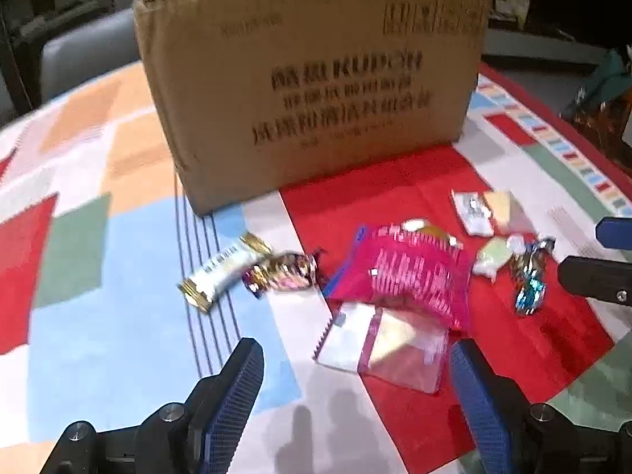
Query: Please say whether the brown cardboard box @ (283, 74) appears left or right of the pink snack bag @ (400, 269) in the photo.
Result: left
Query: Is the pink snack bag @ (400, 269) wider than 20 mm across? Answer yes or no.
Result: yes
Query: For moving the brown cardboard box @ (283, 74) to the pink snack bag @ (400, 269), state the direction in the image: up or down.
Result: down
